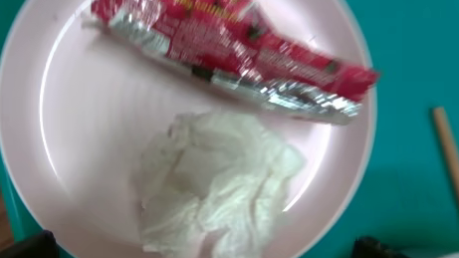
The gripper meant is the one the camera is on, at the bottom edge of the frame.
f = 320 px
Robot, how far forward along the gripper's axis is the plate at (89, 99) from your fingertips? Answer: 9.5 centimetres
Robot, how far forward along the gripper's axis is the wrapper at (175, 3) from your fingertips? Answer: 9.6 centimetres
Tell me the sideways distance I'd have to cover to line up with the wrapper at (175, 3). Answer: 1.4 centimetres left
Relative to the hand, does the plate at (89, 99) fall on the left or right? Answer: left
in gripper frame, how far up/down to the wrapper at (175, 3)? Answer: 6.1 centimetres up
